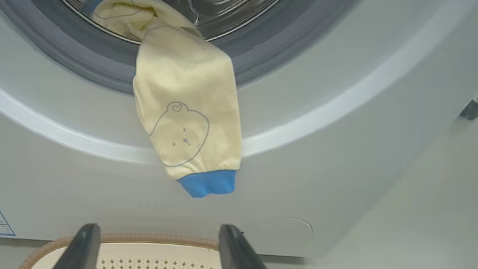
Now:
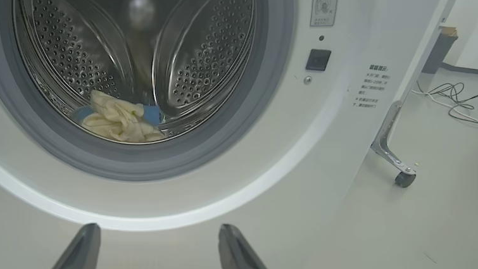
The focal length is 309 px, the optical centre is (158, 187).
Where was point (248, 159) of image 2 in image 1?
[326, 70]
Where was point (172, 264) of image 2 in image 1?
[203, 206]
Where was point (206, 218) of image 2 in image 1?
[254, 152]
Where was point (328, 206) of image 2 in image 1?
[422, 141]
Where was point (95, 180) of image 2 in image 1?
[110, 97]
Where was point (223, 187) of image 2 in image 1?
[283, 110]
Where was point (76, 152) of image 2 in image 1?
[83, 55]
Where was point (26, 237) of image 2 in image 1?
[27, 169]
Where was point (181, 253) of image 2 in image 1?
[216, 193]
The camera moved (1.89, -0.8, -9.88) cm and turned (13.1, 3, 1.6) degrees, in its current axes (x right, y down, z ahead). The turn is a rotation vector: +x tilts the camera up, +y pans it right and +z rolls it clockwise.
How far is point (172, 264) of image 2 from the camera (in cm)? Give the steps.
In image 1: (203, 206)
Lens distortion: small
With the camera's turn undone = (203, 206) rotated by (-13.1, -3, -1.6) degrees = (190, 278)
Parallax in x = 190 - 172 = 18 px
Pixels from centre = 190 - 158 = 32 px
Depth = (focal length * move right - pixels from centre * move ahead) / parallax = (309 * 1.89 - 32 * (-9.88)) / 18 = (584.01 - (-316.16)) / 18 = 900.17 / 18 = 50.0 cm
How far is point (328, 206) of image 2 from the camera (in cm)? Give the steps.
In image 1: (422, 141)
Lens distortion: too large to triangulate
Estimated depth ≈ 42.4 cm
